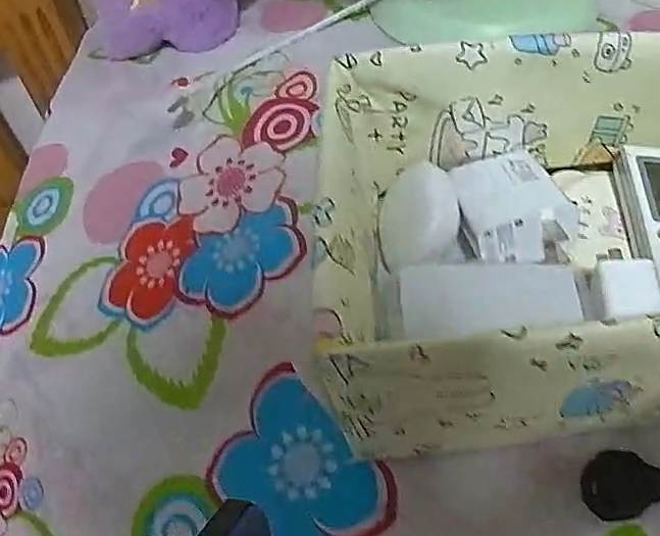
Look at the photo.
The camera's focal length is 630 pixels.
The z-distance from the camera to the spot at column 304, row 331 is 30.5 cm.
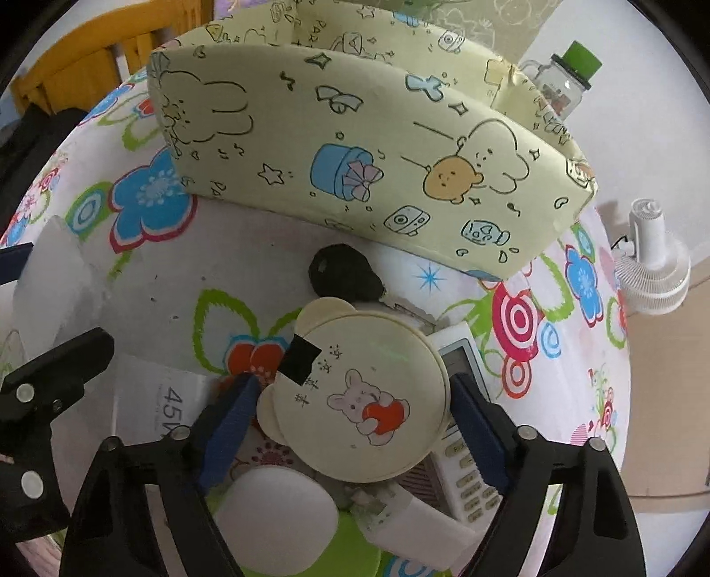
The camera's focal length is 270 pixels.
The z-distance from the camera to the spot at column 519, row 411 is 14.2 cm.
